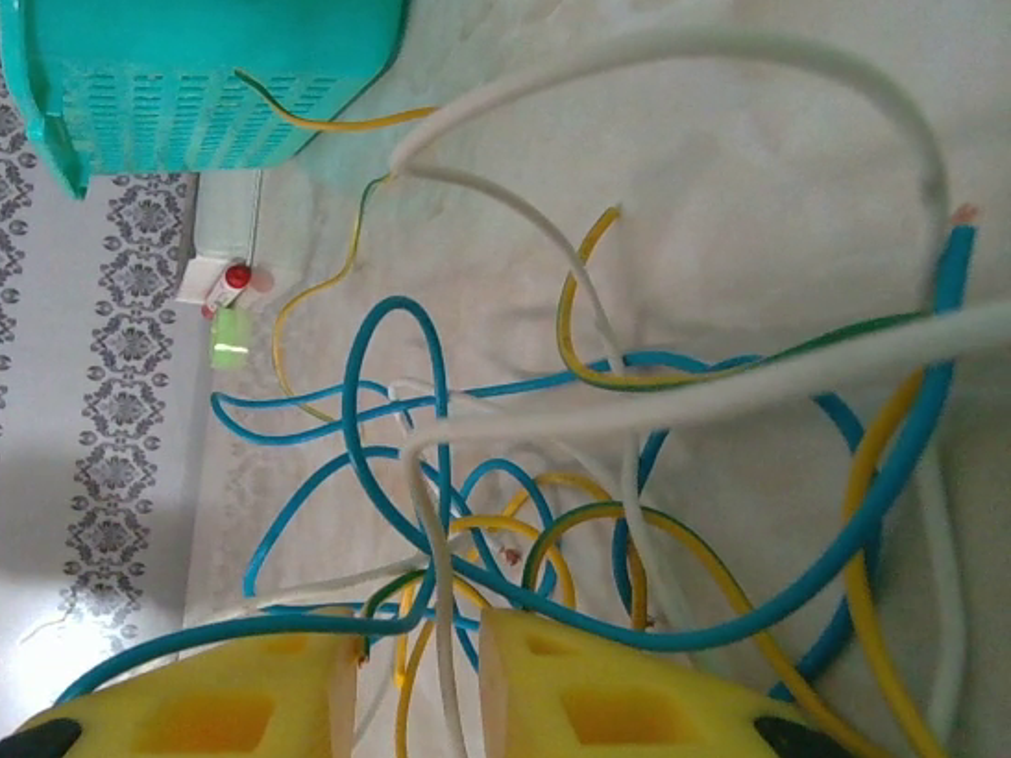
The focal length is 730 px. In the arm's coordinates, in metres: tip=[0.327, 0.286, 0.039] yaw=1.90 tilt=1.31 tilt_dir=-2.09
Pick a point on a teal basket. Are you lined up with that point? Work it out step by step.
Teal basket: pixel (200, 48)
Spot straight below the gripper: (614, 643)
Error right in the image: about -0.076 m
Error up in the image: about 0.155 m
Image right, in the arm's axes = (cos(yaw), sin(yaw)) = (cos(1.90), sin(1.90)) = (-0.323, 0.946)
Image up, in the arm's axes = (-sin(yaw), cos(yaw)) = (-0.946, -0.323)
Move = error right * image right + error up * image up = -0.076 * (-0.323, 0.946) + 0.155 * (-0.946, -0.323) = (-0.122, -0.122) m
Target = tip + move = (0.327, 0.286) + (-0.122, -0.122) = (0.205, 0.164) m
Length of the move = sqrt((-0.122)^2 + (-0.122)^2) = 0.173 m
Lined up (within 0.02 m)? 0.173 >= 0.02, so no
